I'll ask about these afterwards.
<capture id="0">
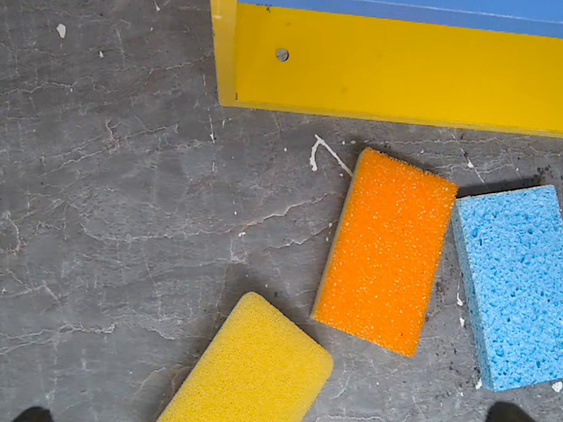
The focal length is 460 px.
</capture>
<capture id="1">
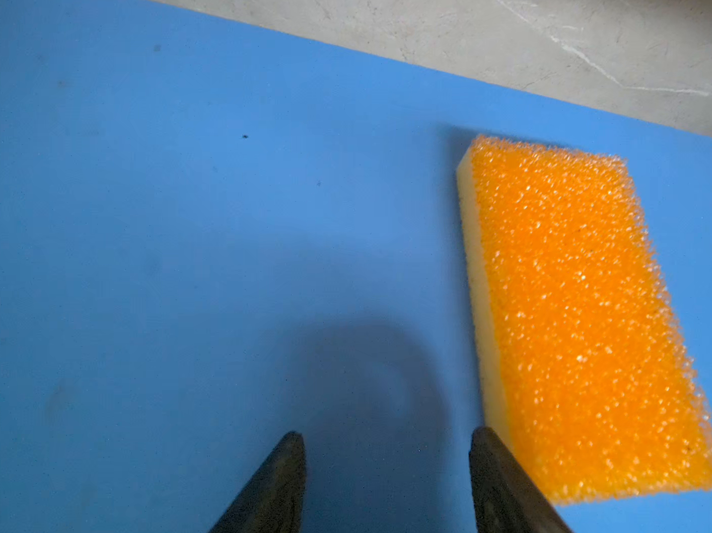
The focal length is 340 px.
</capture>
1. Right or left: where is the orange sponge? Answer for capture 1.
right
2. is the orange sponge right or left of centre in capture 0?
right
